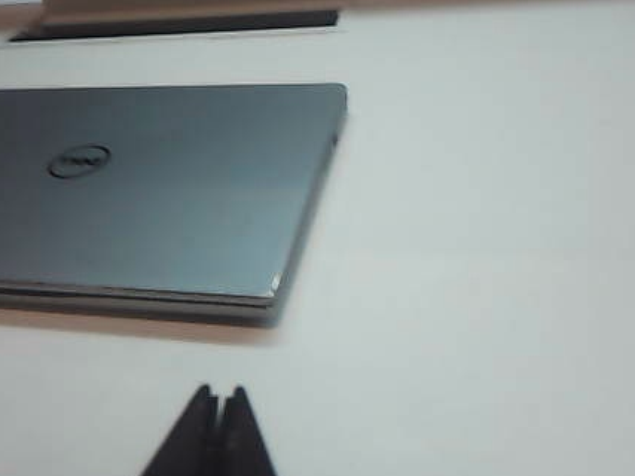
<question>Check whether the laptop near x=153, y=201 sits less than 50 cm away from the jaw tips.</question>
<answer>yes</answer>
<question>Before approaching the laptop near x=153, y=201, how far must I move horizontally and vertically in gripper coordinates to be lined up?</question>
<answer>7.4 cm left / 14.9 cm down</answer>
